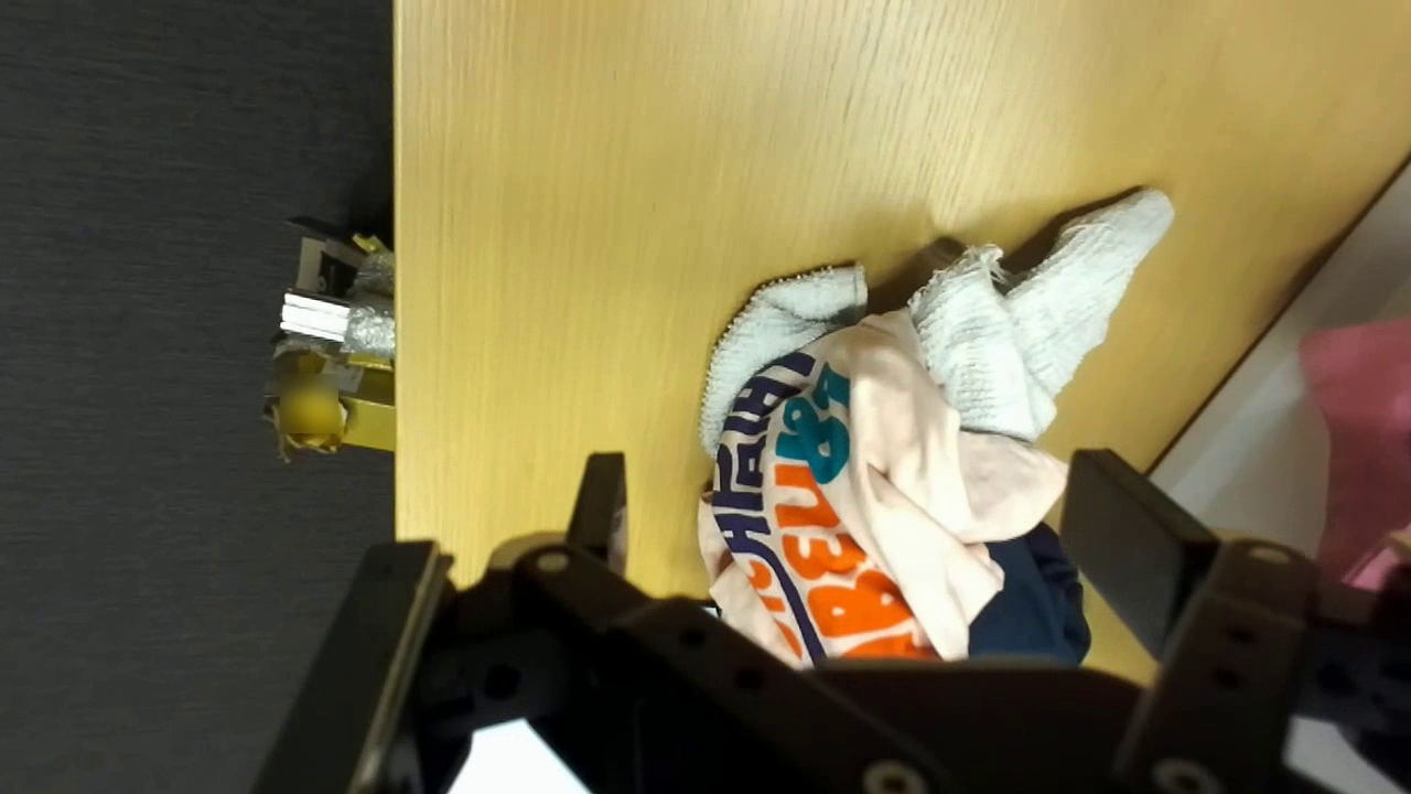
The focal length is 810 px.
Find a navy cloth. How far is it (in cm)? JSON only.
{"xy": [1031, 624], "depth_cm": 48.6}
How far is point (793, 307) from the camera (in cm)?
42.3
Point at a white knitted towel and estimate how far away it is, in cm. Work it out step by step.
Location: (806, 304)
Edges: (702, 403), (849, 266)
Apparent span = √((849 − 702)² + (403 − 266)²) = 201 px
Physical span ≈ 10.6 cm
Distance from the camera = focal length × physical span ÷ apparent span = 810 × 10.6 ÷ 201 = 42.7 cm
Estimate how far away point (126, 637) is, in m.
1.39
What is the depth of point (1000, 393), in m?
0.40
